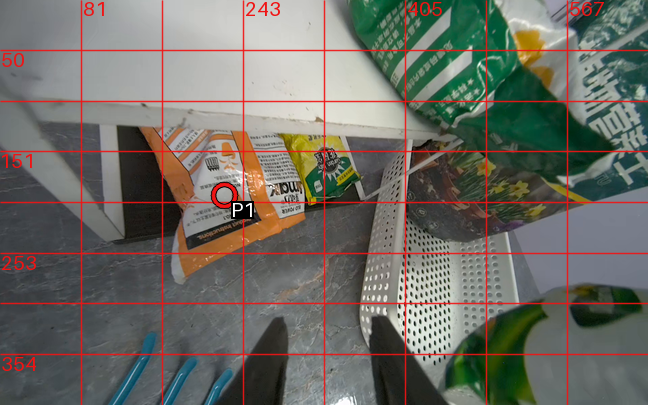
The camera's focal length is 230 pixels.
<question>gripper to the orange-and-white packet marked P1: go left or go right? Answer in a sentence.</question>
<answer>For alignment with the orange-and-white packet marked P1, the direction of travel is left.</answer>
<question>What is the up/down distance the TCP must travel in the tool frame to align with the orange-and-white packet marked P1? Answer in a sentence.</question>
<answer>The end-effector-frame vertical offset from the gripper line to the orange-and-white packet marked P1 comes out to 0.6 cm up.</answer>
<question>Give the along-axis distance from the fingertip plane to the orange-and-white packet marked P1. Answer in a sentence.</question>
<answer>The axial distance from the jaws to the orange-and-white packet marked P1 is 10.7 cm.</answer>
